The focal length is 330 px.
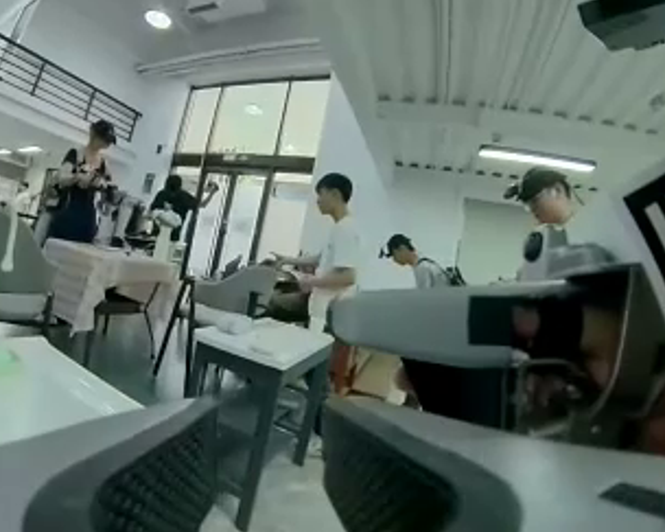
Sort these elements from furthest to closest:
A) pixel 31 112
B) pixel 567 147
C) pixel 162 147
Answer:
pixel 162 147 > pixel 31 112 > pixel 567 147

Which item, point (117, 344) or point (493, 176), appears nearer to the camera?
point (117, 344)

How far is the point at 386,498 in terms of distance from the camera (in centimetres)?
8.7

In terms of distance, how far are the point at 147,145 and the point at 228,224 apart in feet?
9.05

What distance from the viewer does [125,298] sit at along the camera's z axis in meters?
1.82

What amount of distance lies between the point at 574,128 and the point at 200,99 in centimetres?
673.7

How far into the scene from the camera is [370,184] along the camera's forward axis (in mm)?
5054

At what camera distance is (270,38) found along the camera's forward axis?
5.02 metres

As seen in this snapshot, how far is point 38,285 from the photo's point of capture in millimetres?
882

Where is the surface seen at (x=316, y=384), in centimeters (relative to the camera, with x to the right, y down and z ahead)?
(-7.6, 62.4, 171.4)

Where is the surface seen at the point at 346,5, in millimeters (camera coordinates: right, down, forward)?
(151, -1668, 1796)

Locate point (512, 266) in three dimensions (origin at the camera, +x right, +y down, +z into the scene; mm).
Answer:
(2504, 25, 4459)

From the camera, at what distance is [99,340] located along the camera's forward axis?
6.425 ft

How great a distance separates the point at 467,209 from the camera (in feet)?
15.38

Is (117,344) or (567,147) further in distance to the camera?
(567,147)

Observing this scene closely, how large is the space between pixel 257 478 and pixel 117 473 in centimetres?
135.2

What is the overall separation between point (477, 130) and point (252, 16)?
451.2 cm

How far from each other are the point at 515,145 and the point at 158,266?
3765 millimetres

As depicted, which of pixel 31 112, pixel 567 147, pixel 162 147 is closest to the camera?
pixel 567 147

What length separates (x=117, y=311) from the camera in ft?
5.56

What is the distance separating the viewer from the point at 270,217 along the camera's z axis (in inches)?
228.03

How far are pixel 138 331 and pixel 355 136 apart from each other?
4.29m

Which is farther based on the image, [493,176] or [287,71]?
[287,71]
